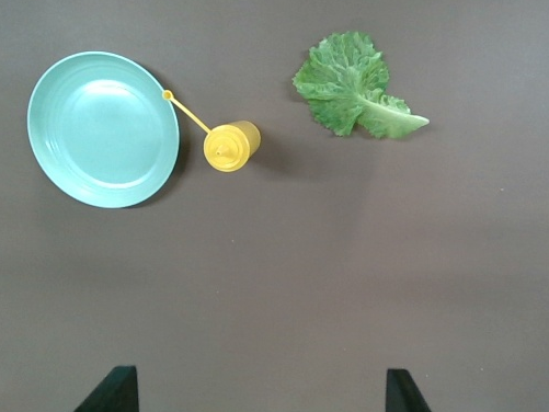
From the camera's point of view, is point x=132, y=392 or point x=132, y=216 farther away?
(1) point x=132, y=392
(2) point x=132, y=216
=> (2)
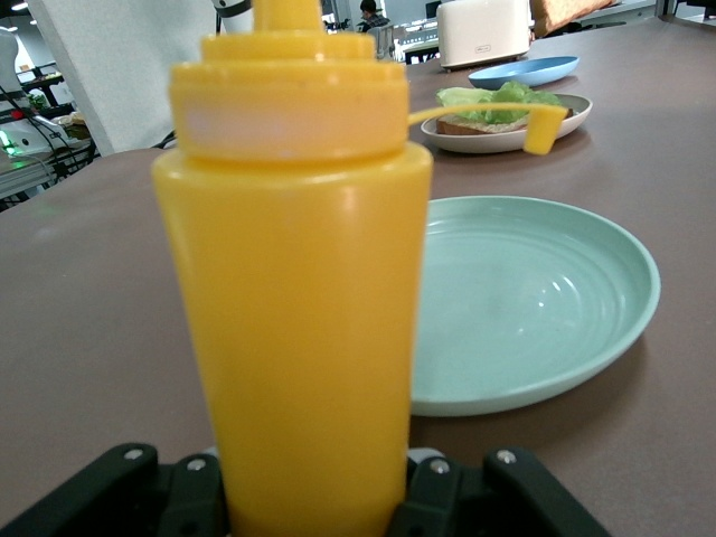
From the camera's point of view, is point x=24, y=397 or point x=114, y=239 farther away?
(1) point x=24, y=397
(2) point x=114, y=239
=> (2)
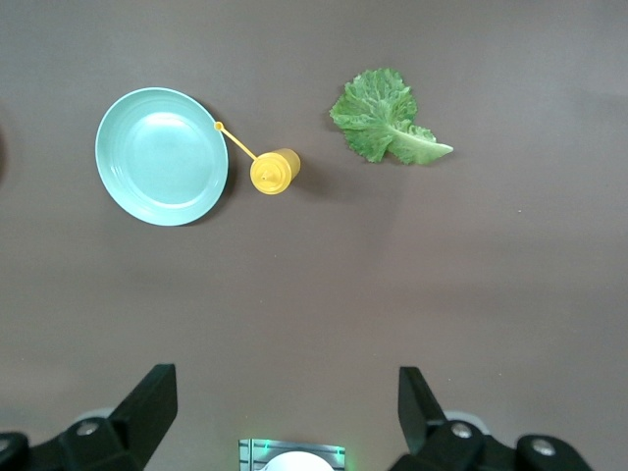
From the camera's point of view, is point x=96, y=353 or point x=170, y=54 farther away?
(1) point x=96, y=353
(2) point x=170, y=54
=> (1)
